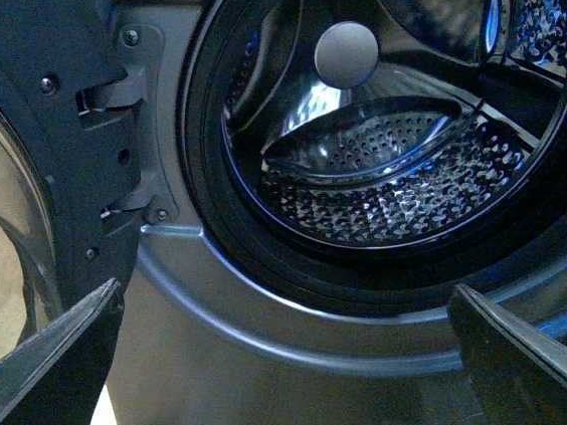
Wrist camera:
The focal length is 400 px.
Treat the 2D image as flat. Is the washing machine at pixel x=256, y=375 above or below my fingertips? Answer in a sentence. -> In the 2D image, the washing machine at pixel x=256, y=375 is below the fingertips.
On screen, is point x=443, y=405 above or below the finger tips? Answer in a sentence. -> Point x=443, y=405 appears below the finger tips in the image.
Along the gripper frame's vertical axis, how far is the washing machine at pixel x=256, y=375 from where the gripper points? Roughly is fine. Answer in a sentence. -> The gripper's vertical error to the washing machine at pixel x=256, y=375, expressed in its own frame, is 0.32 metres down.
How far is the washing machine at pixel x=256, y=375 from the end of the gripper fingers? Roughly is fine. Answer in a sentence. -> The washing machine at pixel x=256, y=375 is located 0.39 metres from the end effector's fingertips.
